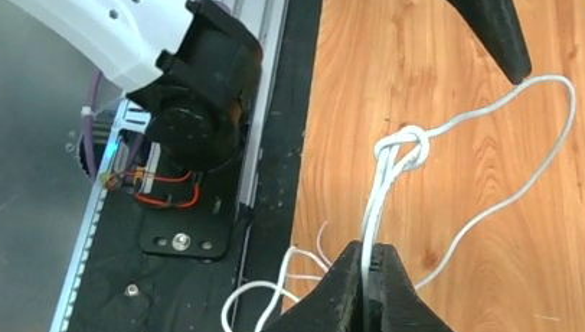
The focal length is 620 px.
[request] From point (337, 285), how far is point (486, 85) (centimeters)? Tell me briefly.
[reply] Between point (337, 285) and point (486, 85), the distance is 51.0cm.
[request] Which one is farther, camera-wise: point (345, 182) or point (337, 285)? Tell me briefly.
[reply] Of point (345, 182) and point (337, 285), the one with the larger depth is point (345, 182).
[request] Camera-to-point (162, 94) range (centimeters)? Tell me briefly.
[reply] The camera is separated from point (162, 94) by 43.2cm.
